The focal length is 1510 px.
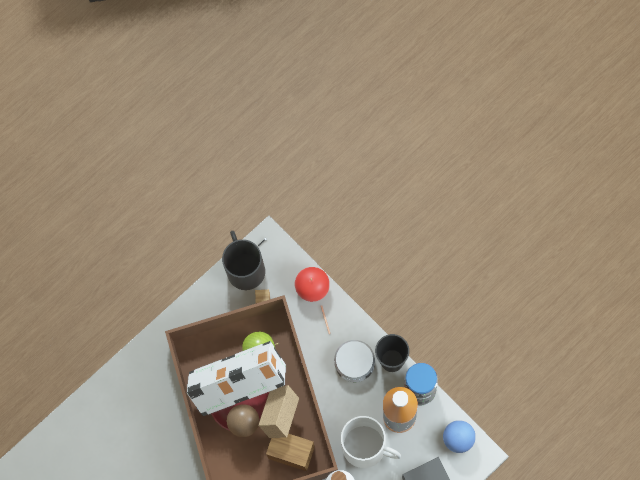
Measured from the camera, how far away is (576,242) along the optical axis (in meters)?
4.042

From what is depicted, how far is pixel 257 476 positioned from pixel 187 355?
29.8cm

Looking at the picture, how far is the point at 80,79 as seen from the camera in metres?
4.241

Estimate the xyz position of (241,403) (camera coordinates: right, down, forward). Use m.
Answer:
(-0.164, 0.342, 3.155)

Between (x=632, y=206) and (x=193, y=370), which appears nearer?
(x=193, y=370)

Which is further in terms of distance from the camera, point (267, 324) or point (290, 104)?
point (290, 104)

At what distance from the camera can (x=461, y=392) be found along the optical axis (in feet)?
12.915

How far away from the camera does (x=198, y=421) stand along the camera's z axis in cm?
315.2

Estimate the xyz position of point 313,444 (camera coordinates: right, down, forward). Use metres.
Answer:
(-0.013, 0.418, 3.086)

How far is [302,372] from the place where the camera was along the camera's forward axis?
3.173 metres

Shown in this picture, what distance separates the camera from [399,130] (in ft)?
13.635

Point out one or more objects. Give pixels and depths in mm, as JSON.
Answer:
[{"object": "box", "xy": [236, 378], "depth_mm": 3030}, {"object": "cup", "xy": [392, 352], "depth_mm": 3176}]

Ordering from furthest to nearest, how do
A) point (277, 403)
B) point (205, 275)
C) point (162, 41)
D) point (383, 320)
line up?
point (162, 41) > point (383, 320) > point (205, 275) > point (277, 403)

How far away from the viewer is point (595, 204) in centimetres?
407.0

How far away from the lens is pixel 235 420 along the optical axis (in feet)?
10.029

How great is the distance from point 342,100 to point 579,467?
1.186 metres

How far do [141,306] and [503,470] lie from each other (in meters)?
1.048

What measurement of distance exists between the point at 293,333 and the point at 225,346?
6.50 inches
